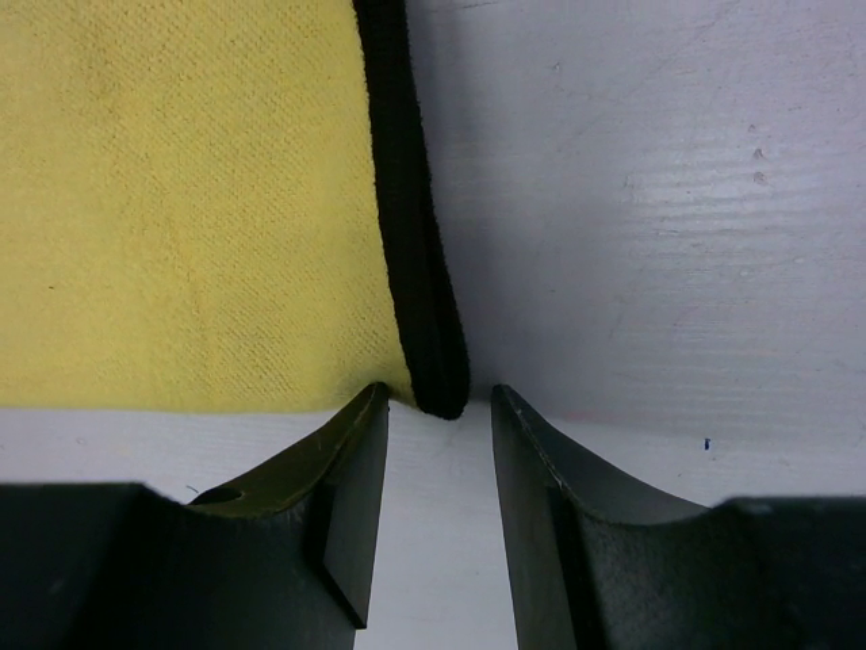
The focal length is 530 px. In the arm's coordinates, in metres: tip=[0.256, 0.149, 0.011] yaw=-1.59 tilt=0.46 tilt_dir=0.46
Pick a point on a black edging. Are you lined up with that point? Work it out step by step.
Black edging: pixel (425, 308)
Where the gripper would land: (438, 397)
Gap right in the image ~ -0.003 m
Gap up in the image ~ 0.029 m
Image right, in the arm's axes = (cos(yaw), sin(yaw)) = (cos(-1.59), sin(-1.59)) = (-0.019, -1.000)
Image up, in the arm's axes = (-sin(yaw), cos(yaw)) = (1.000, -0.019)
Move = gap right * image right + gap up * image up = -0.003 * (-0.019, -1.000) + 0.029 * (1.000, -0.019) = (0.029, 0.002) m
Goal = tip + move = (0.256, 0.149) + (0.029, 0.002) = (0.285, 0.151) m
Distance to move = sqrt(0.029**2 + 0.002**2) = 0.029 m
Lined up (within 0.02 m)? 0.029 >= 0.02, so no
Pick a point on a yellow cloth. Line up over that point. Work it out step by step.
Yellow cloth: pixel (194, 257)
Where the gripper would land: (438, 397)
Gap right in the image ~ -0.070 m
Gap up in the image ~ 0.035 m
Image right, in the arm's axes = (cos(yaw), sin(yaw)) = (cos(-1.59), sin(-1.59)) = (-0.019, -1.000)
Image up, in the arm's axes = (-sin(yaw), cos(yaw)) = (1.000, -0.019)
Move = gap right * image right + gap up * image up = -0.070 * (-0.019, -1.000) + 0.035 * (1.000, -0.019) = (0.036, 0.069) m
Goal = tip + move = (0.256, 0.149) + (0.036, 0.069) = (0.292, 0.218) m
Distance to move = sqrt(0.036**2 + 0.069**2) = 0.078 m
Lined up to begin with (within 0.02 m)? 0.078 >= 0.02, so no
